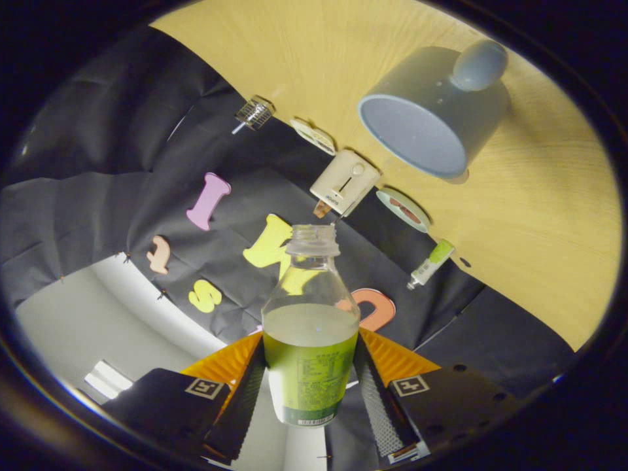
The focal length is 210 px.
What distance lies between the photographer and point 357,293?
3.053 feet

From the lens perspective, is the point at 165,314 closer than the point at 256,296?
No

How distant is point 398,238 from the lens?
2.731ft

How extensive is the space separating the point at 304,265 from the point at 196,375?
85 mm

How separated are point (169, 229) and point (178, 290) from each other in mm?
455

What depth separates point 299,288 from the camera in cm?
10.2

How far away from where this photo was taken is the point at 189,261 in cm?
99.9

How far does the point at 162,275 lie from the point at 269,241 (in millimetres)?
826

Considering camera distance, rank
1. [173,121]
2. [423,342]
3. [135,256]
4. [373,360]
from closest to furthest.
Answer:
[373,360]
[173,121]
[423,342]
[135,256]

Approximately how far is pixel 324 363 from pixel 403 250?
0.84 m

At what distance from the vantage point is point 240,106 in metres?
0.73

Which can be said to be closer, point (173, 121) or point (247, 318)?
point (173, 121)

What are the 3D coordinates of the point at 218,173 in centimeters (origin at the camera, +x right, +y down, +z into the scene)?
(-43.0, -32.7, 84.8)

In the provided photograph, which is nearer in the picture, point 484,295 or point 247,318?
point 484,295

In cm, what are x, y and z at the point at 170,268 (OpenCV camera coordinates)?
(-86.2, 22.3, 103.7)

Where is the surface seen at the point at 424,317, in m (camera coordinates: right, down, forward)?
(0.580, 0.487, 0.909)

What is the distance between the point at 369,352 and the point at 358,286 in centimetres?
87.6

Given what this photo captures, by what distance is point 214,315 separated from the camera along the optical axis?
1.11 metres

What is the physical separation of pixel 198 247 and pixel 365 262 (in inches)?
32.44

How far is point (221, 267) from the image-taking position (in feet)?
3.26

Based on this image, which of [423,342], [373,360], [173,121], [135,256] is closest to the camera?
[373,360]

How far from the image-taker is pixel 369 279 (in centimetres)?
90.9

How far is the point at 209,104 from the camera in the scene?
72.3 centimetres
